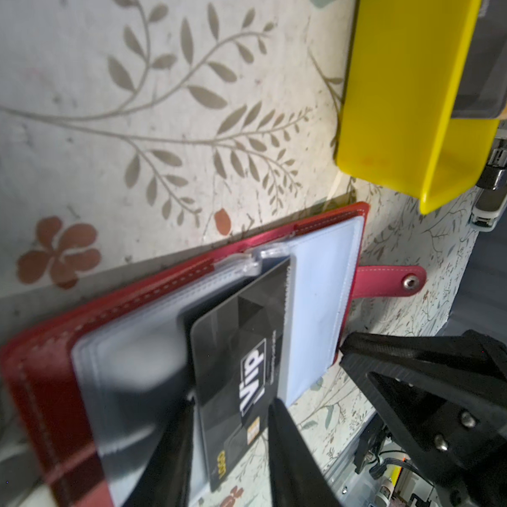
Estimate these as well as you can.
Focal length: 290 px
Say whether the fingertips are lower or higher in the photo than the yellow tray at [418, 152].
Lower.

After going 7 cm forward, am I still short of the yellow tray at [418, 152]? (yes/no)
No.

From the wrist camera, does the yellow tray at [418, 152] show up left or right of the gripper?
Right.

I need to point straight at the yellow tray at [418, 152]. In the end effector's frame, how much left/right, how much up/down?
Right 6.4 cm, then up 7.4 cm.

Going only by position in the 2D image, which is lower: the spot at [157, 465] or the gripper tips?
The spot at [157, 465].

